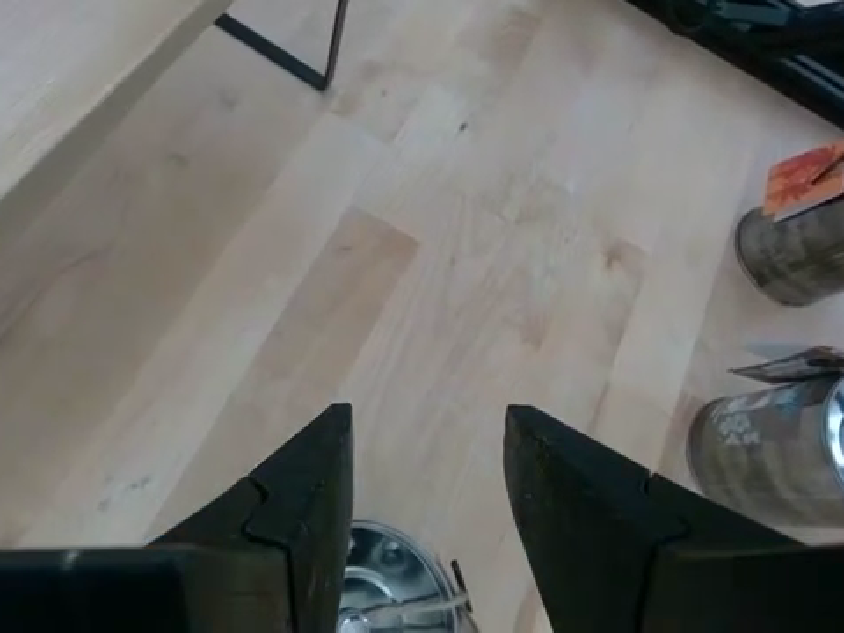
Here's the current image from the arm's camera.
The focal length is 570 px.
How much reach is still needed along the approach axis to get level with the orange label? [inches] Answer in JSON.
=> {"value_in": 10.1}
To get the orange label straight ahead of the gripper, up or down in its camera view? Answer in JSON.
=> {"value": "up"}
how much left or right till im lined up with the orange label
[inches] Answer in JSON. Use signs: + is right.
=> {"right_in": 10.0}
